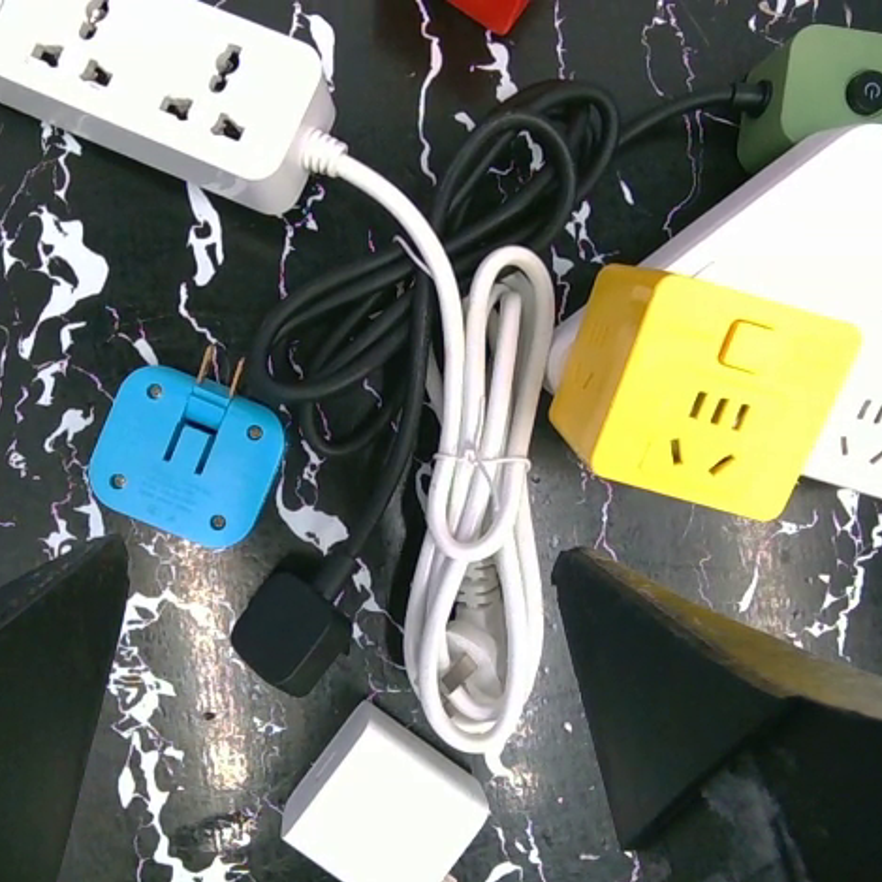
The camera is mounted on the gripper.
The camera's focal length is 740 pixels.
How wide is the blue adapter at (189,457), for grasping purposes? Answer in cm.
About 6.5 cm across.
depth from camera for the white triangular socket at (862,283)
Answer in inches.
9.8 in or so.
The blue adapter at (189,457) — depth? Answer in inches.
It's about 10.7 in away.
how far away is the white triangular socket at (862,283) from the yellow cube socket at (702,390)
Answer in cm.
About 10.3 cm apart.
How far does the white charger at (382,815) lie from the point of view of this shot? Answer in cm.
Around 26.0 cm.
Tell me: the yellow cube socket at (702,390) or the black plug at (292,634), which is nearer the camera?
The yellow cube socket, it seems.
